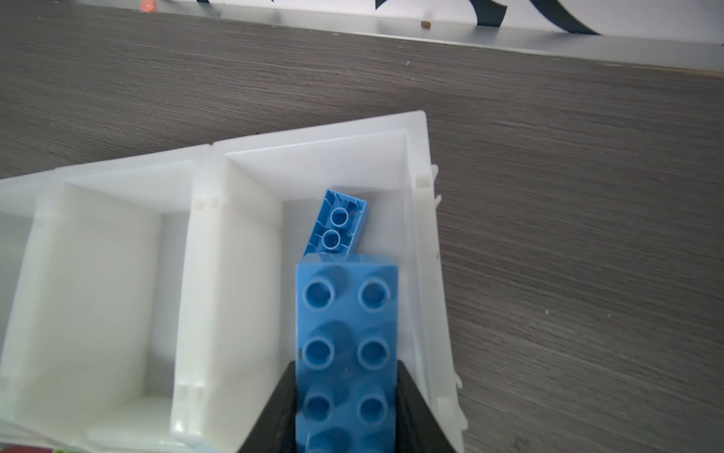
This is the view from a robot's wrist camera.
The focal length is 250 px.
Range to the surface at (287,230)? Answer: 20.7 centimetres
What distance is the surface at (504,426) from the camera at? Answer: 15.9 centimetres
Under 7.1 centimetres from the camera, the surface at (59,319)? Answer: no
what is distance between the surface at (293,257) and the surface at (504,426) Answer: 17.5 centimetres
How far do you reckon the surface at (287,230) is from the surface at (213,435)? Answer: 12.6 centimetres
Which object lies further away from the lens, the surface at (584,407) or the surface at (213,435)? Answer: the surface at (584,407)
